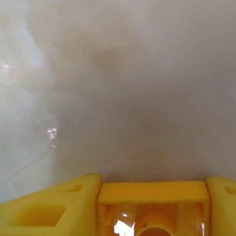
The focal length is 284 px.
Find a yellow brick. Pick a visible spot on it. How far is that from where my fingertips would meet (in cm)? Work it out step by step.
Where the fingertips would meet: at (153, 189), depth: about 9.4 cm
Yellow brick: at (154, 230), depth: about 8.5 cm
Forward = object depth - fingertip depth = 8.5 - 9.4 = -0.9 cm
Right of the fingertips: about 0.0 cm
Down from the fingertips: about 1.0 cm
Total distance = sqrt(forward^2 + right^2 + down^2) = sqrt((-0.9)^2 + 0.0^2 + 1.0^2) = 1.3 cm
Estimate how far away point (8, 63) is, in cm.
8.6
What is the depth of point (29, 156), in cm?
9.2
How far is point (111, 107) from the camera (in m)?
0.088
